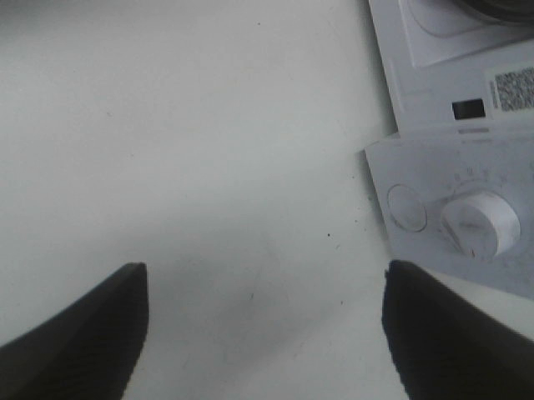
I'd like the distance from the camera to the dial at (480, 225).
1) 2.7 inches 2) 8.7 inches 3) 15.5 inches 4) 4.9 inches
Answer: 2
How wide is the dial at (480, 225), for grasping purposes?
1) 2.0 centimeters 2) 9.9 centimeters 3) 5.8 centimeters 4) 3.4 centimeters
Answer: 4
